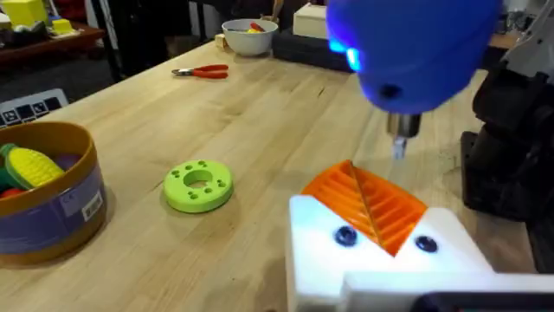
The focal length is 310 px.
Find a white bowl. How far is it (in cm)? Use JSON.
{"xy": [248, 35], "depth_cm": 80.4}
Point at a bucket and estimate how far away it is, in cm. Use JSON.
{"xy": [48, 220], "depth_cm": 29.7}
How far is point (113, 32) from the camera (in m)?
2.700
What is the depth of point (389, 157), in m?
0.496
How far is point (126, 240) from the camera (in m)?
0.354
